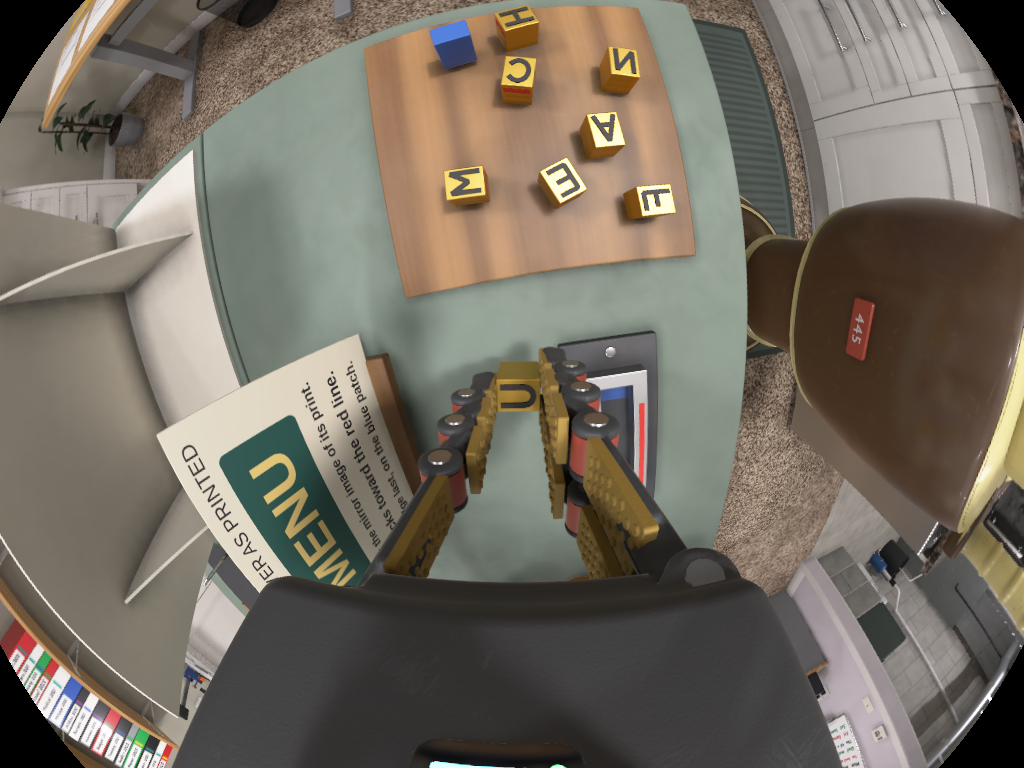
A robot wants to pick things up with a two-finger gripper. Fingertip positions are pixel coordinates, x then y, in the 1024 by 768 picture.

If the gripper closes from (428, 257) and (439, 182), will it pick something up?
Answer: No

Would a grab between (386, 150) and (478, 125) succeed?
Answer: No

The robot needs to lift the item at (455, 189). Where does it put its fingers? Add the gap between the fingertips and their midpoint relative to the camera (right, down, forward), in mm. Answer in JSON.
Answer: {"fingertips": [[436, 195], [507, 184]], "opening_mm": 44, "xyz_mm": [-24, -118, 186]}

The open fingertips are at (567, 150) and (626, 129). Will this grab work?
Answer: Yes

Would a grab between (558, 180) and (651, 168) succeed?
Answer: No

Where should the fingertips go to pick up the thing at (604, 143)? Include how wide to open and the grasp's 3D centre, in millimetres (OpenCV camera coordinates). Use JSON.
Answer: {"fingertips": [[566, 144], [629, 137]], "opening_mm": 41, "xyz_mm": [53, -148, 170]}

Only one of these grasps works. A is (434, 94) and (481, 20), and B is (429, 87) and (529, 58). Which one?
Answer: A

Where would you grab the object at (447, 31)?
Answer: [[422, 65], [496, 47]]

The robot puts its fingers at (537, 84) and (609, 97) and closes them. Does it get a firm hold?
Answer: No

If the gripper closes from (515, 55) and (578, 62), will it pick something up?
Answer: No

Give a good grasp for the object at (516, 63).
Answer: [[487, 84], [552, 89]]

